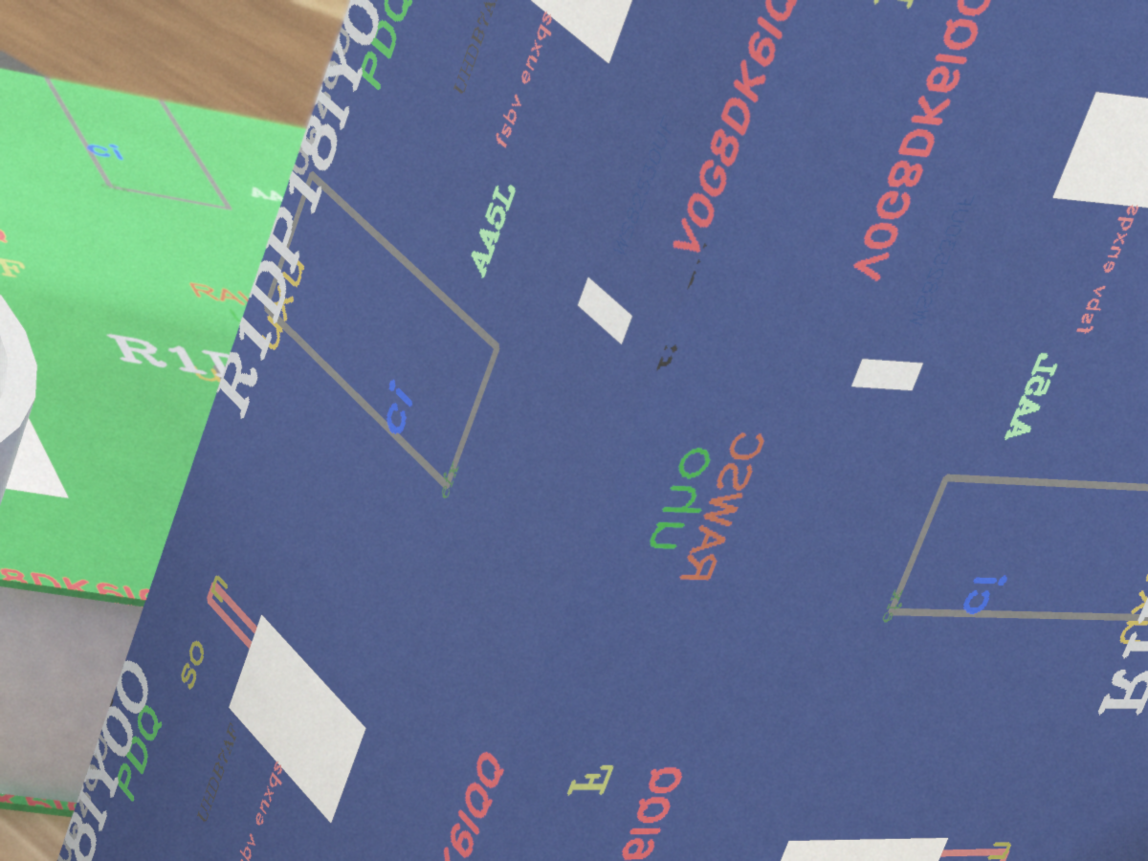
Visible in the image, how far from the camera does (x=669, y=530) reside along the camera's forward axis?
40.8 cm

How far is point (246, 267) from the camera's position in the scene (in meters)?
0.654

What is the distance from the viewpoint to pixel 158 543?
0.559m

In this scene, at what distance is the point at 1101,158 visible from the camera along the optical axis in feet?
1.359

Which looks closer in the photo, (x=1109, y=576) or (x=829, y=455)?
(x=829, y=455)

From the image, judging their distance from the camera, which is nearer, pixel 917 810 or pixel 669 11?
pixel 669 11

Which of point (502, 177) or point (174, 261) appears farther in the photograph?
point (174, 261)

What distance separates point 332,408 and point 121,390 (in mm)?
166

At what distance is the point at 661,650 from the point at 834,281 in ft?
0.128

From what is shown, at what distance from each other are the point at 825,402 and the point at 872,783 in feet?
0.160

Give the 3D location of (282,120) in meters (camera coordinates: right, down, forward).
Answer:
(-0.180, -0.192, 2.772)

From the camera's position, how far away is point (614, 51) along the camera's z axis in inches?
15.89

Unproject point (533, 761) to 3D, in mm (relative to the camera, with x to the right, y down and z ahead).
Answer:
(-4, 31, 414)

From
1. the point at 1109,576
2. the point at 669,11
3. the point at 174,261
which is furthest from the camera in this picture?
the point at 174,261

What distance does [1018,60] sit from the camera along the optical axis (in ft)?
1.319

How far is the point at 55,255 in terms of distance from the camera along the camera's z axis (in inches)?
24.94

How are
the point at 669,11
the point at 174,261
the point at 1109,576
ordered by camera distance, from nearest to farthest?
1. the point at 669,11
2. the point at 1109,576
3. the point at 174,261

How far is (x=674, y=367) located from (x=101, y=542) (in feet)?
0.559

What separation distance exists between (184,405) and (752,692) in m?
0.191

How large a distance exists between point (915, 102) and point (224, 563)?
0.309 ft

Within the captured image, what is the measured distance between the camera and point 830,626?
0.426m

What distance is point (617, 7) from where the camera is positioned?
0.404 m

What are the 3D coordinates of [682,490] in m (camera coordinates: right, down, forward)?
(0.010, 0.005, 0.406)
